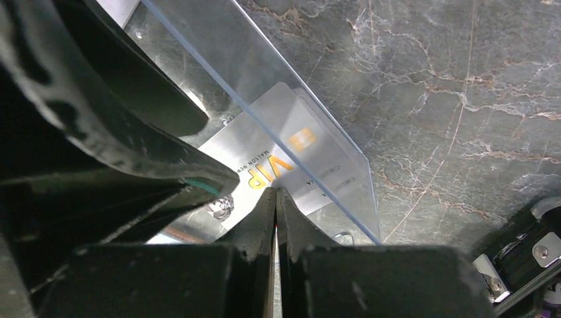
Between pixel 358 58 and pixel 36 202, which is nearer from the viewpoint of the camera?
pixel 36 202

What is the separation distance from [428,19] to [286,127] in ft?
0.254

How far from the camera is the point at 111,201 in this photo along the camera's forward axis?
0.082m

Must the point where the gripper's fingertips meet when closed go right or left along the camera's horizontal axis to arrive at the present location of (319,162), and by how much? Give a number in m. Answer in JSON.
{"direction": "right", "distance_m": 0.023}

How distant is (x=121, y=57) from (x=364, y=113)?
10.6cm

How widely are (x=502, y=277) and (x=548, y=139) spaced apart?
0.070 metres

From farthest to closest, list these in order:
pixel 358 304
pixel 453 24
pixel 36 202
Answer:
pixel 453 24 > pixel 36 202 > pixel 358 304

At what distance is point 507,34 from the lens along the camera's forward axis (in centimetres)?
11.3

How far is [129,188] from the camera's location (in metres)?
0.083

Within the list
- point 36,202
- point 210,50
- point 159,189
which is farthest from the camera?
point 210,50

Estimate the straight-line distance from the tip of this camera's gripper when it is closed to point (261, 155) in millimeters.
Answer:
24

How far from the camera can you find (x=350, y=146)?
150mm

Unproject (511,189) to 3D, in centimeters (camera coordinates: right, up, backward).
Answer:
(12.0, -1.5, -14.6)

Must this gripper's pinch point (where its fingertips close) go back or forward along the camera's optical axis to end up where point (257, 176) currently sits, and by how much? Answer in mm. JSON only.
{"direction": "forward", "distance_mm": 19}

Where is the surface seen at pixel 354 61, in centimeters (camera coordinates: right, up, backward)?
(3.4, 4.5, -12.9)

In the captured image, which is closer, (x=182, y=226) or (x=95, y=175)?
(x=95, y=175)

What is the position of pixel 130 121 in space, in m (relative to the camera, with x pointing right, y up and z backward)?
(-0.032, 0.008, -0.061)

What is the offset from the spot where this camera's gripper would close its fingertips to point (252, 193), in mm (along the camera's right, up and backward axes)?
(-15, -3, -27)

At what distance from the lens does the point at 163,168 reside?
68 mm

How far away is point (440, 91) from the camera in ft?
0.422

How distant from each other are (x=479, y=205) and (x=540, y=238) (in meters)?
0.029

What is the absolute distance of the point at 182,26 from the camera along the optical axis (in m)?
0.136

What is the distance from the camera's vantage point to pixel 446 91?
0.420 feet

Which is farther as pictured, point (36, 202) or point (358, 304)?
point (36, 202)

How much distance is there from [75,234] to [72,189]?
0.049 feet

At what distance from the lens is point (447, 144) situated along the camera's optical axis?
0.460 ft

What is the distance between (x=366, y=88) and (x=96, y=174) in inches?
4.48
